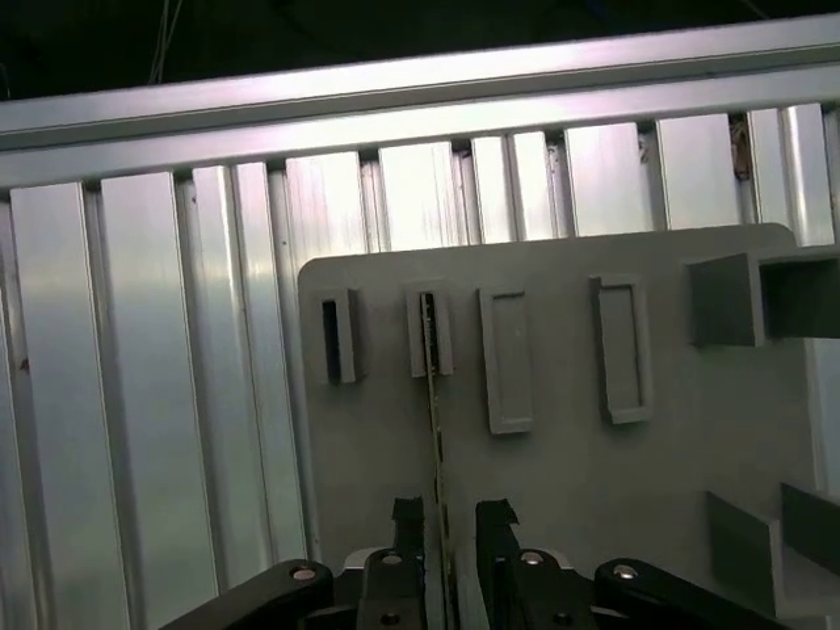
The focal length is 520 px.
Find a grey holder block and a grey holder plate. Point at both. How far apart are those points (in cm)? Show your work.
Grey holder block: pixel (751, 295), depth ≈ 17.5 cm
Grey holder plate: pixel (587, 414), depth ≈ 21.1 cm
Gap across the image ≈ 6.4 cm
Depth gap = 21.1 − 17.5 = 3.6 cm
Distance = √(gap across the image² + depth gap²) = √(6.4² + 3.6²) = 7.3 cm
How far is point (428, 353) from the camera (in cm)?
19.3
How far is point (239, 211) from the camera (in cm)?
22.2
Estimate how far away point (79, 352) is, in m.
0.221
